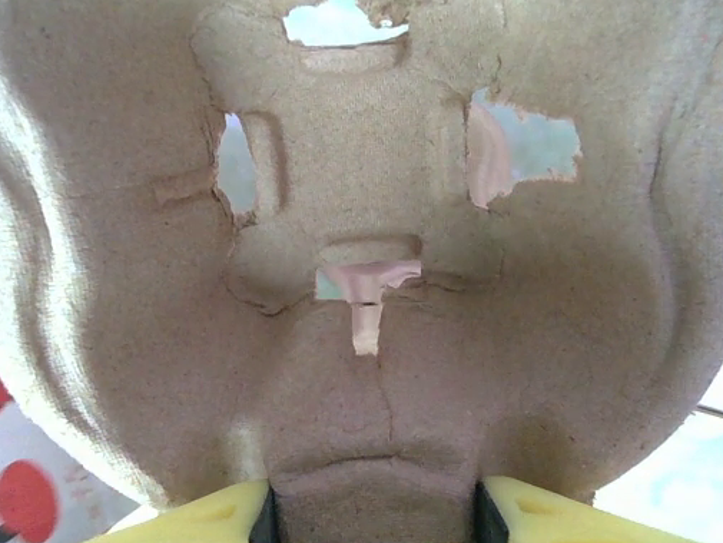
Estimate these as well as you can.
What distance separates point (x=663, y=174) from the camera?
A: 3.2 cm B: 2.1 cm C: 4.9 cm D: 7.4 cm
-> D
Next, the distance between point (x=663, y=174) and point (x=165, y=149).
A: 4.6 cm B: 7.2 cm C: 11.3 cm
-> B
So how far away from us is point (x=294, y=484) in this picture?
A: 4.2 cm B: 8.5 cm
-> B
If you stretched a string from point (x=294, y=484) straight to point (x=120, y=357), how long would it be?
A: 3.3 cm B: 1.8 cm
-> A
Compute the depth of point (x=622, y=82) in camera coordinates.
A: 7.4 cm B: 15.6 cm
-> A
